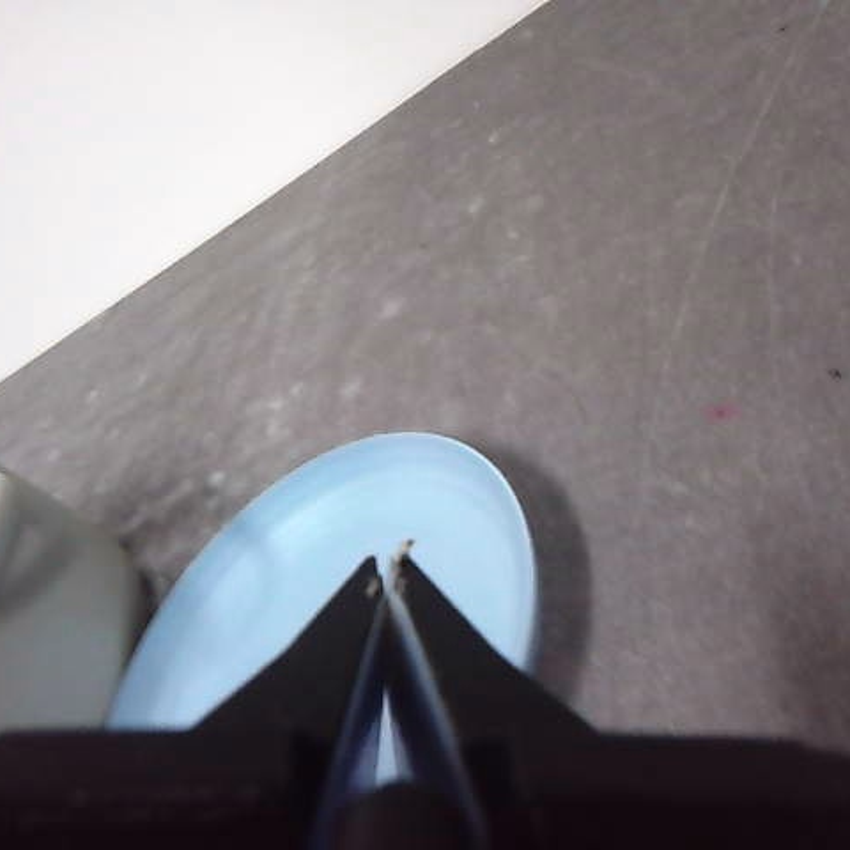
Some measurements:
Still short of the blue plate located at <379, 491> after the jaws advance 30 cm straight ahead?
no
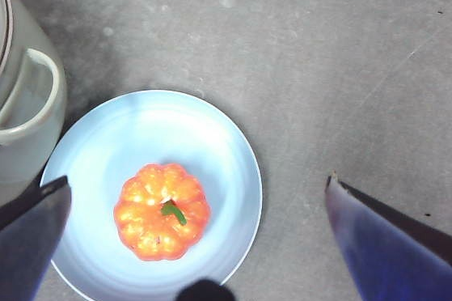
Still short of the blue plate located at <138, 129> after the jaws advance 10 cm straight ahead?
yes
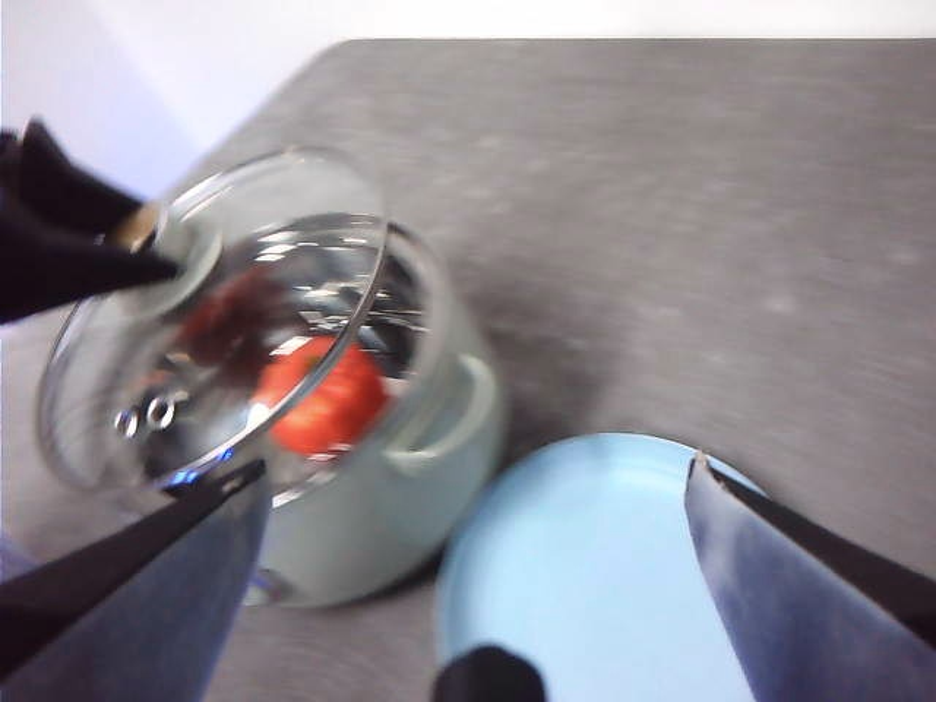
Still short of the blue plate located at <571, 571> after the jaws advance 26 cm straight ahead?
no
